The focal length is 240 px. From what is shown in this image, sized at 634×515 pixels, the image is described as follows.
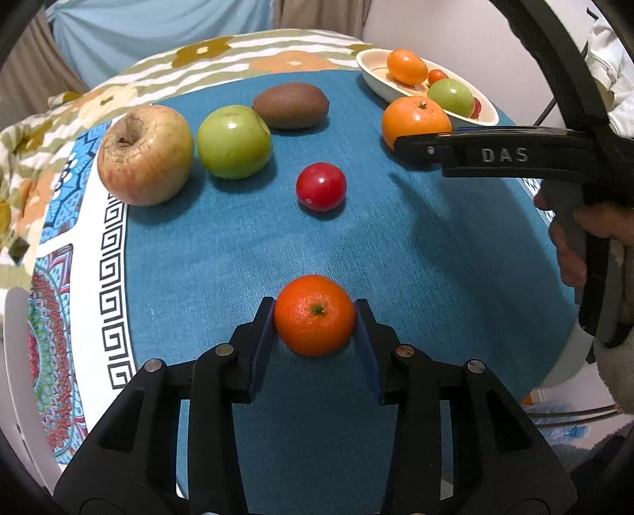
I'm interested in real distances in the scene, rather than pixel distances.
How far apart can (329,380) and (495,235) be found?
0.566 ft

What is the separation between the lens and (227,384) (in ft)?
0.212

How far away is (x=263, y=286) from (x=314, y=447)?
0.309ft

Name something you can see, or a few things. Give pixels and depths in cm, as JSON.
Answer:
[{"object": "blue cloth", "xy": [238, 258], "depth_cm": 14.0}, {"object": "small tangerine", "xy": [315, 315], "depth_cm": 9.8}]

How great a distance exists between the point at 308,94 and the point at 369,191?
9.7 cm

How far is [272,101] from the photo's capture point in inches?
6.83

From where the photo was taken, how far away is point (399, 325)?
0.419 ft

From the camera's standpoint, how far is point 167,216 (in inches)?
5.84

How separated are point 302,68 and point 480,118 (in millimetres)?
618

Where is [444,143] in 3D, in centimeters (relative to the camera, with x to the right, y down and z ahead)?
(6.0, -4.6, 9.6)

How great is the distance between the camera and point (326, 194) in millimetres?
141

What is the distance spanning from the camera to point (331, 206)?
0.147 meters

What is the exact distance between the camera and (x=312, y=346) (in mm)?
99

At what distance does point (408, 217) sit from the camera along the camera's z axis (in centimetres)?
16.4

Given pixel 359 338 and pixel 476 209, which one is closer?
pixel 359 338

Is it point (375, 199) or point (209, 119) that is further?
point (375, 199)

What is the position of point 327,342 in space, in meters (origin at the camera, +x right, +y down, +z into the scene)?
(0.005, 0.043, 0.099)

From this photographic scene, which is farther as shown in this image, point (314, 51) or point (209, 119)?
point (314, 51)
